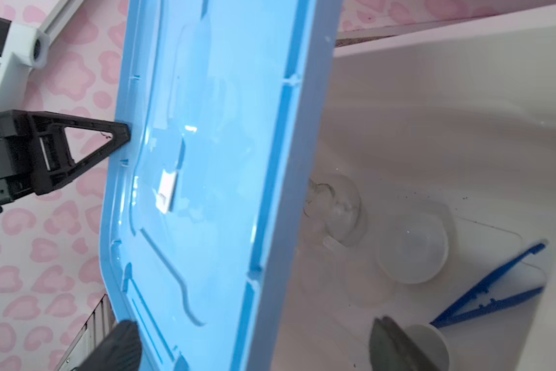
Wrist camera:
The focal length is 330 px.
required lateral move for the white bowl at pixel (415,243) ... Right
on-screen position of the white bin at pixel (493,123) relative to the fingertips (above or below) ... Above
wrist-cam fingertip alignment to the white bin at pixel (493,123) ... Right: 0.172 m; up: 0.000 m
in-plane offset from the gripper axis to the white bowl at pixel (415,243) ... Right: 0.162 m; down: 0.131 m
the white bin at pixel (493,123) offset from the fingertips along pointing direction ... 0.149 m
